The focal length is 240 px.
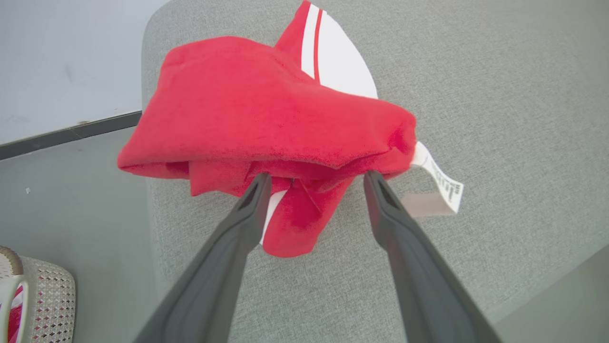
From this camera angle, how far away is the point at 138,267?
42.8 centimetres

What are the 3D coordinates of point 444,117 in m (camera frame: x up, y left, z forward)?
(0.045, -0.123, 0.208)

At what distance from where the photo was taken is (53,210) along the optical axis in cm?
45.6

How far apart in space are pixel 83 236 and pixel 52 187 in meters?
0.140

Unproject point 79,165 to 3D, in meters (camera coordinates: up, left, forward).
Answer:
(0.007, 0.489, 0.493)

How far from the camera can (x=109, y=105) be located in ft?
1.820

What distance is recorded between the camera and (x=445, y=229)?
0.565 feet

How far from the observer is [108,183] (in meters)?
0.483

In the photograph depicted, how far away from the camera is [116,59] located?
1.541ft

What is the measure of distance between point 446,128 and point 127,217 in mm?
557

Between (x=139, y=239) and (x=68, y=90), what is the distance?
1.253ft

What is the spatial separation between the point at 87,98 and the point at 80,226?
0.998 ft

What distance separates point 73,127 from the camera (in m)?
0.526

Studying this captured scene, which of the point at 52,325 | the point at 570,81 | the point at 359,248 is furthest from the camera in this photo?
the point at 52,325

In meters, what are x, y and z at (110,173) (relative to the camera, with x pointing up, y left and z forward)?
(-0.010, 0.415, 0.492)

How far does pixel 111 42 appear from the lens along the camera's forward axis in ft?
1.423

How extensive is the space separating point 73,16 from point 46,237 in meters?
0.411

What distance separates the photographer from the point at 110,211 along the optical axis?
46.3cm

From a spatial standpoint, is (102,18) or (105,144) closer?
(102,18)

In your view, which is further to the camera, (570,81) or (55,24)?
(55,24)

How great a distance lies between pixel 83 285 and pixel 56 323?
0.073 meters

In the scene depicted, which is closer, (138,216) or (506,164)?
(506,164)

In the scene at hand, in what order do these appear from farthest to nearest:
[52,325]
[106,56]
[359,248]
[106,56]
[52,325]
[359,248]
